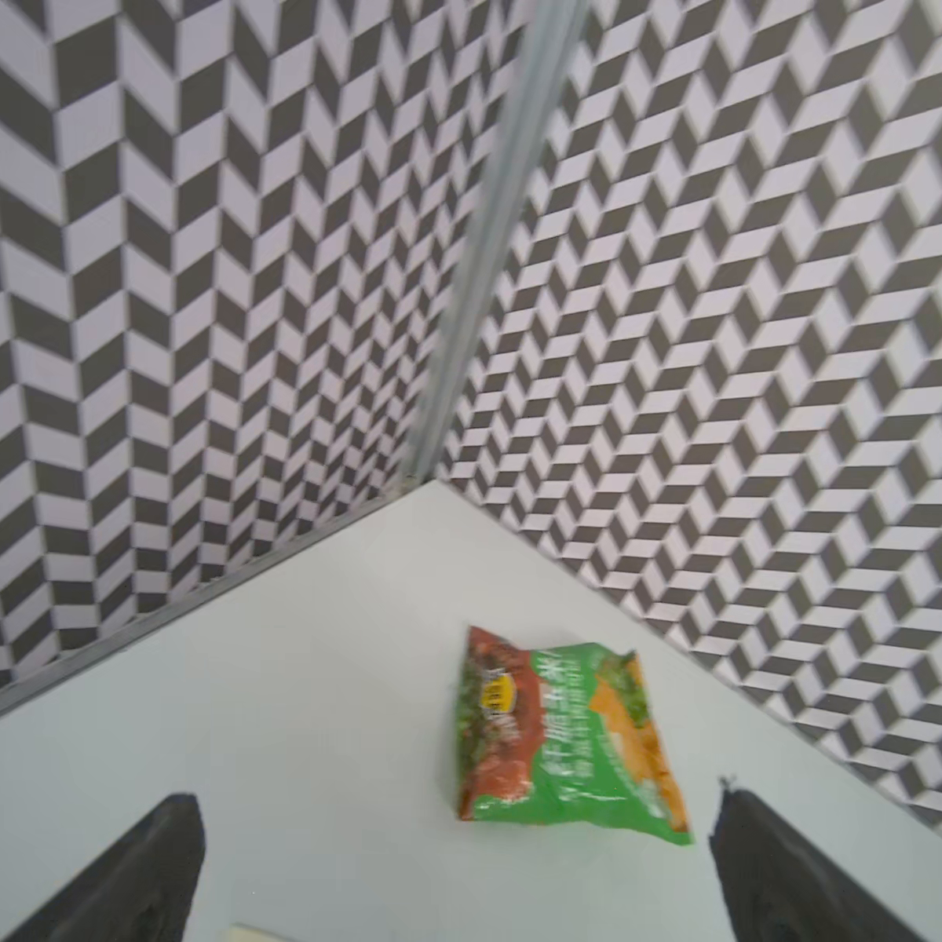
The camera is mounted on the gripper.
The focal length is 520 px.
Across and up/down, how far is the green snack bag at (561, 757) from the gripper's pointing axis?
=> Right: 3.1 inches, then down: 7.2 inches.
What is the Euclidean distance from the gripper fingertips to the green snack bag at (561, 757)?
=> Around 10.0 inches.
